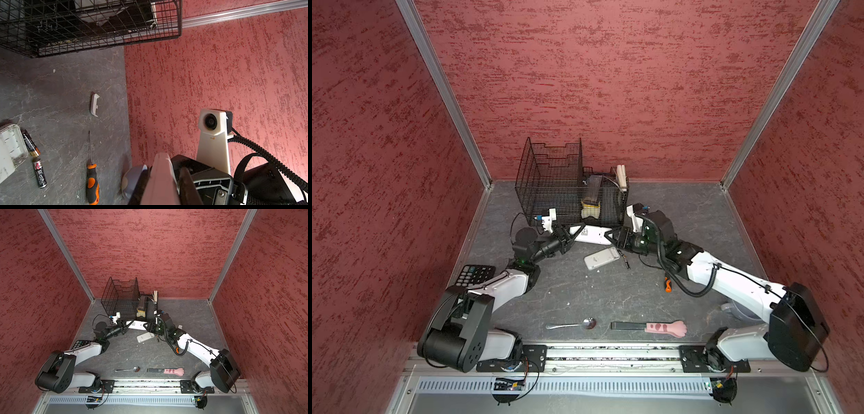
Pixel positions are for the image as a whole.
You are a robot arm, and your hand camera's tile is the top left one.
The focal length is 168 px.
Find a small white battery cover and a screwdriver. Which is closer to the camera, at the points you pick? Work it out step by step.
Small white battery cover: pixel (94, 104), depth ≈ 45.4 cm
Screwdriver: pixel (92, 182), depth ≈ 37.9 cm
Comparison: 37.9 < 45.4
Answer: screwdriver
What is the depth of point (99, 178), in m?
0.44
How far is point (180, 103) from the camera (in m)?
0.80
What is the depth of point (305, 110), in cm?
74.5
